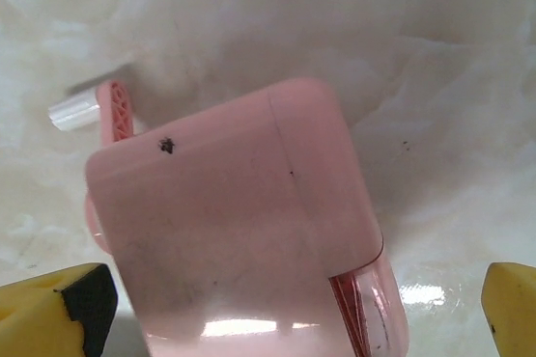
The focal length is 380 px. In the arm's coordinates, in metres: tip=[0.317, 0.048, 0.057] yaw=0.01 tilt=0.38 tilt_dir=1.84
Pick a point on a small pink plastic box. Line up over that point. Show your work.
Small pink plastic box: pixel (239, 223)
Spot straight below the gripper: (299, 282)
Offset right in the image ≈ -0.013 m
Offset up in the image ≈ 0.017 m
Image right, in the arm's axes = (cos(yaw), sin(yaw)) = (cos(0.01), sin(0.01)) = (1.000, 0.010)
Image up, in the arm's axes = (-sin(yaw), cos(yaw)) = (-0.010, 1.000)
Move = offset right * image right + offset up * image up = -0.013 * (1.000, 0.010) + 0.017 * (-0.010, 1.000) = (-0.013, 0.017) m
Goal = tip + move = (0.317, 0.048) + (-0.013, 0.017) = (0.304, 0.065) m
Distance to move = sqrt((-0.013)^2 + 0.017^2) = 0.021 m
Lined up before the move (within 0.02 m)? 0.021 >= 0.02, so no
